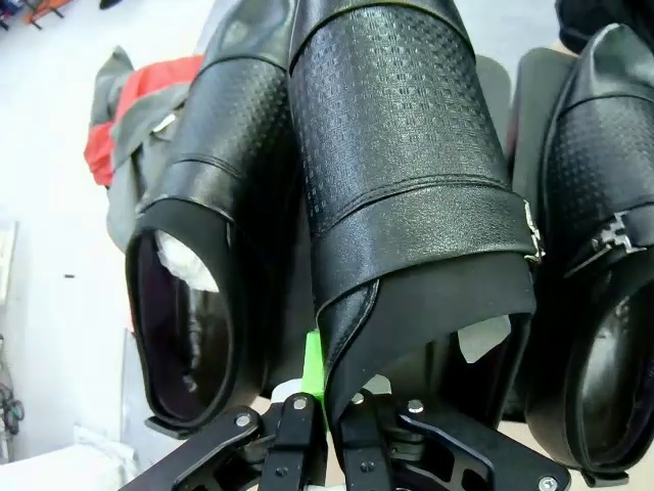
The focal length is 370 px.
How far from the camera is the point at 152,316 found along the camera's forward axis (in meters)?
0.190

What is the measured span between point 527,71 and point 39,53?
3.254 metres

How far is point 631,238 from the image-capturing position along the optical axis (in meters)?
0.124

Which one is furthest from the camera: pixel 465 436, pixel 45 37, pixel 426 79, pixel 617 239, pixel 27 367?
pixel 45 37

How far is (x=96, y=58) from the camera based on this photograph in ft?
5.608

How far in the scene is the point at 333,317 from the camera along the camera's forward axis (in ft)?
0.329

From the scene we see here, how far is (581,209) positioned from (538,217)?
4.8 cm

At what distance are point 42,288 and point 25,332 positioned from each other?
30.6 cm

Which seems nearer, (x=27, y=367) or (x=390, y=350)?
(x=390, y=350)

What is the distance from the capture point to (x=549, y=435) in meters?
0.156

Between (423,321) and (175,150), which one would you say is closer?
(423,321)

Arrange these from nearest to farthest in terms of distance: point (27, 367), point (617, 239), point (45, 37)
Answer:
1. point (617, 239)
2. point (27, 367)
3. point (45, 37)

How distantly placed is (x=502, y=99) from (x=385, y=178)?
15.3 cm

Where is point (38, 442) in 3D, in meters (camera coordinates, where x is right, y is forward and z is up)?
(-1.621, 1.387, -1.058)

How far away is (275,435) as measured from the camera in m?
0.094

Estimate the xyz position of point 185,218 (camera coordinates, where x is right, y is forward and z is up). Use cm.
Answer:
(-6.0, 14.5, 1.4)

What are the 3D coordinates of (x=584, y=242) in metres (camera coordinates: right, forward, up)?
(0.122, 0.149, 0.004)

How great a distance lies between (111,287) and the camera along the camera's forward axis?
140.4 cm

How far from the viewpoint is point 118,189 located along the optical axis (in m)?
0.526

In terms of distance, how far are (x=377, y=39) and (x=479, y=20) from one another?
57.73 inches

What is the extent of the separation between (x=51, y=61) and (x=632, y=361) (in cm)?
306.9

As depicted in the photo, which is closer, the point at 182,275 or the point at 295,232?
the point at 182,275

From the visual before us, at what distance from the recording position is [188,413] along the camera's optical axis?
0.581ft
